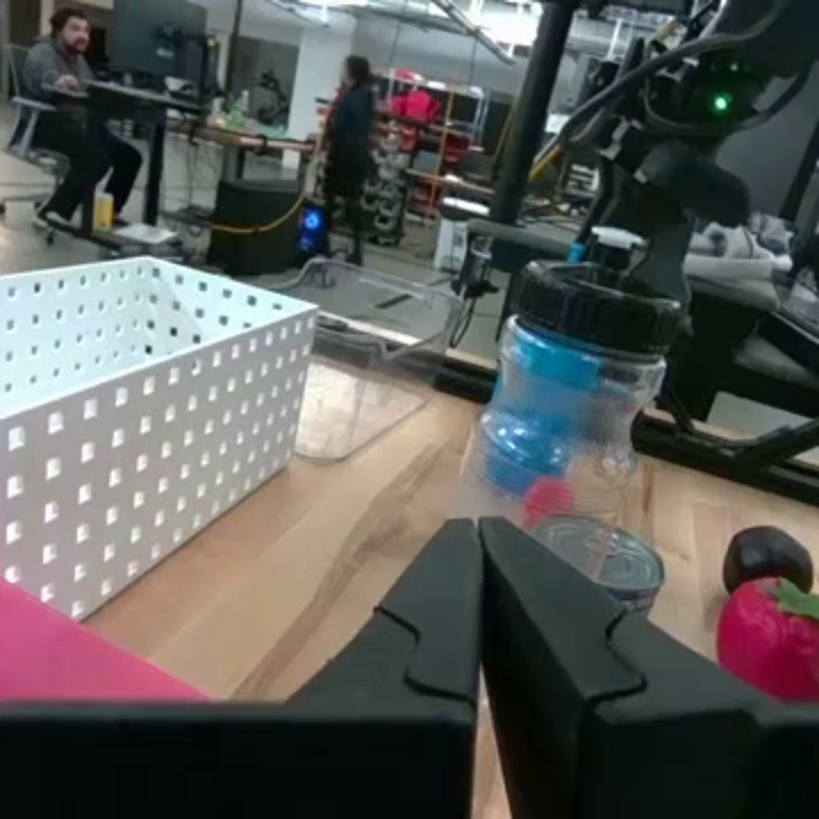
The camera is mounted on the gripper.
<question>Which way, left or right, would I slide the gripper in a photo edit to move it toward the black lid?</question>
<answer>right</answer>
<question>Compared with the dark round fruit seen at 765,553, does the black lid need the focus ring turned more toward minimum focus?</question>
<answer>yes</answer>
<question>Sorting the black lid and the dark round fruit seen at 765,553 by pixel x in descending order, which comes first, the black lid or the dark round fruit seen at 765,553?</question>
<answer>the dark round fruit</answer>
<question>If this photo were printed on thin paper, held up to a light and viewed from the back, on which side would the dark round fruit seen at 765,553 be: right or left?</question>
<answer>left</answer>
